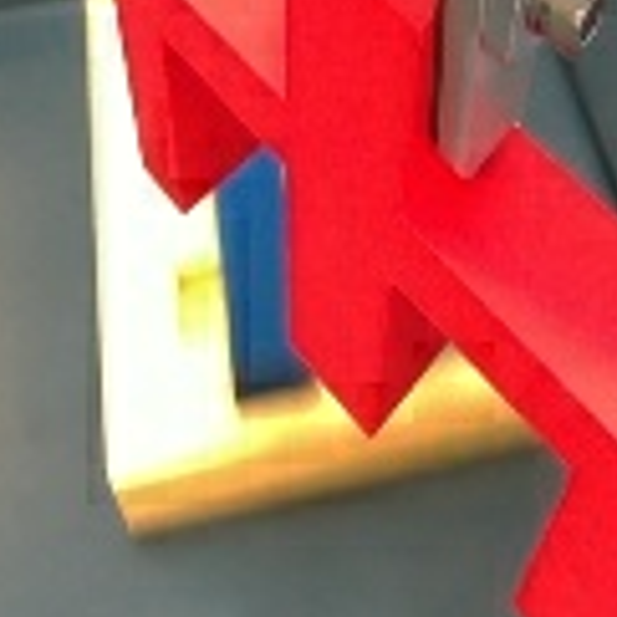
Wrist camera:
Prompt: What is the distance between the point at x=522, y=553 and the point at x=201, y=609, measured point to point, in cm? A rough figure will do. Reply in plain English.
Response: The distance of the point at x=522, y=553 from the point at x=201, y=609 is about 16 cm.

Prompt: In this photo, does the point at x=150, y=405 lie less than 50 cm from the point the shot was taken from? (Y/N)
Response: Y

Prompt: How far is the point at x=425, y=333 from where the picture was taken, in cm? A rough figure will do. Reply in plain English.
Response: Measured from the camera, the point at x=425, y=333 is 19 cm away.

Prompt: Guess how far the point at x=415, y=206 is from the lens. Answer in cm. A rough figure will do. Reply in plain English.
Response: The depth of the point at x=415, y=206 is 14 cm.

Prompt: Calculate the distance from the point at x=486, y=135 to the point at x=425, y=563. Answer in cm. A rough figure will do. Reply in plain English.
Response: As the crow flies, the point at x=486, y=135 to the point at x=425, y=563 is 29 cm.

